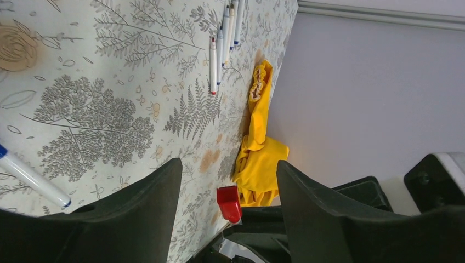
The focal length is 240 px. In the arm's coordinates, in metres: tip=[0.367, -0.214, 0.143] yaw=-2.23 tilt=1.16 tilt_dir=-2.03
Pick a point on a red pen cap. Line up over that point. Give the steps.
Red pen cap: at (226, 193)
Going straight down, the gripper lands at: (82, 113)
Error right in the picture ≈ -0.013 m (as if seen from straight overhead; perspective puts the point's pixel right of the landing spot)
Error up in the picture ≈ -0.013 m
Picture right, in the arm's axes = (cos(yaw), sin(yaw)) = (cos(-2.23), sin(-2.23)) = (-0.612, -0.790)
Picture up, in the arm's axes = (-sin(yaw), cos(yaw)) = (0.790, -0.612)
Move = error right · picture right + error up · picture up = -0.013 · (-0.612, -0.790) + (-0.013) · (0.790, -0.612) = (-0.002, 0.018) m
Target = tip + move = (0.367, -0.214) + (-0.002, 0.018) = (0.365, -0.196) m
Distance to move = √((-0.002)² + 0.018²) = 0.018 m
Lined up before moving (within 0.02 m)? 0.018 < 0.02, so yes
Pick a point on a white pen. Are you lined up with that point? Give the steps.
White pen: at (214, 44)
Going straight down, the gripper lands at: (82, 113)
Error right in the picture ≈ 0.205 m
Error up in the picture ≈ -0.005 m (as if seen from straight overhead; perspective puts the point's pixel above the landing spot)
Picture right, in the arm's axes = (cos(yaw), sin(yaw)) = (cos(-2.23), sin(-2.23)) = (-0.612, -0.790)
Picture up, in the arm's axes = (-sin(yaw), cos(yaw)) = (0.790, -0.612)
Move = error right · picture right + error up · picture up = 0.205 · (-0.612, -0.790) + (-0.005) · (0.790, -0.612) = (-0.129, -0.159) m
Target = tip + move = (0.367, -0.214) + (-0.129, -0.159) = (0.238, -0.373) m
Distance to move = √((-0.129)² + (-0.159)²) = 0.205 m
Lined up (within 0.02 m)? 0.205 ≥ 0.02, so no
